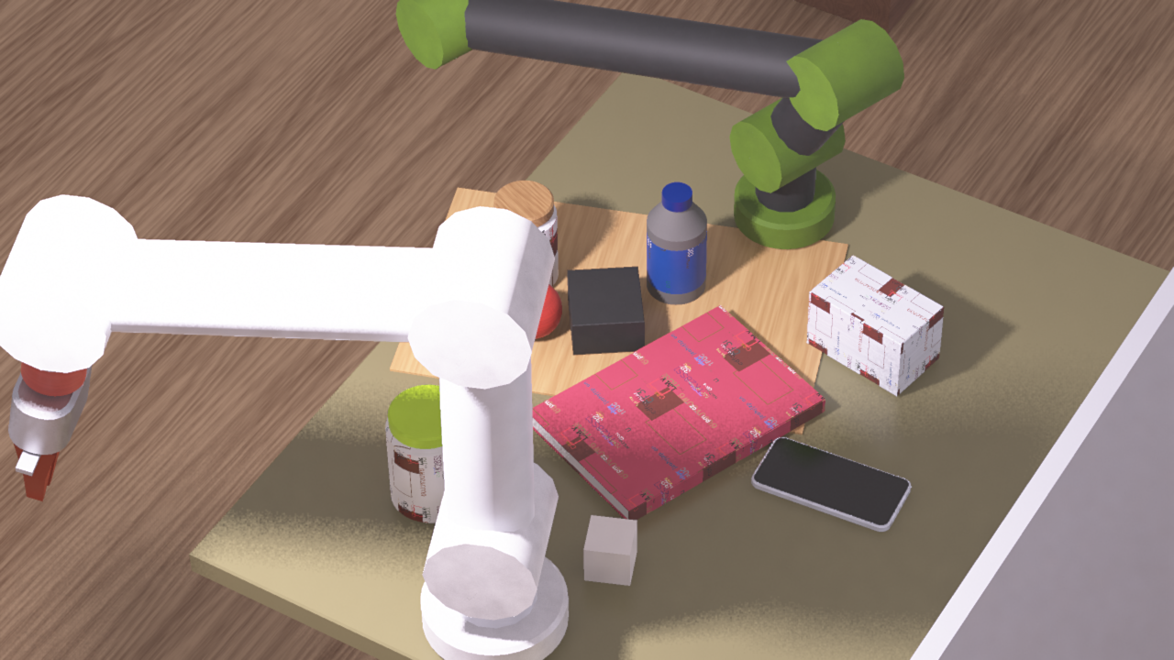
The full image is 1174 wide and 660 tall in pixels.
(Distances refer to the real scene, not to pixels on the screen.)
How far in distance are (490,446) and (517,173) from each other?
6.053ft

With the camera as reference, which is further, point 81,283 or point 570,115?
point 570,115

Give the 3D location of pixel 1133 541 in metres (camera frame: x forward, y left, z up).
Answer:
(3.174, -0.543, -0.210)

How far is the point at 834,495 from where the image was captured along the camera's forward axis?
9.869 ft

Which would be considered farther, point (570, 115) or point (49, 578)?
point (570, 115)

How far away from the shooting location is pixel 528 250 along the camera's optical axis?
2.610m

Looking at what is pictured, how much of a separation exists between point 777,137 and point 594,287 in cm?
23.4

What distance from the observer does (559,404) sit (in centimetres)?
307.9

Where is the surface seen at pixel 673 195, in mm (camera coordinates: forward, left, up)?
(3127, -85, 132)

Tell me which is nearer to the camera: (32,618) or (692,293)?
(692,293)

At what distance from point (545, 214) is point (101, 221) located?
0.587 meters

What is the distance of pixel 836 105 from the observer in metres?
3.030

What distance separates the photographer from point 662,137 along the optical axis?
3380mm

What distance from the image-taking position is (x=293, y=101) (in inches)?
182.16

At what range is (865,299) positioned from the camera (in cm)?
309.8

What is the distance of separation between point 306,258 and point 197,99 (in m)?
2.055

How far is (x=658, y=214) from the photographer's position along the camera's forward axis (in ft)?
10.311
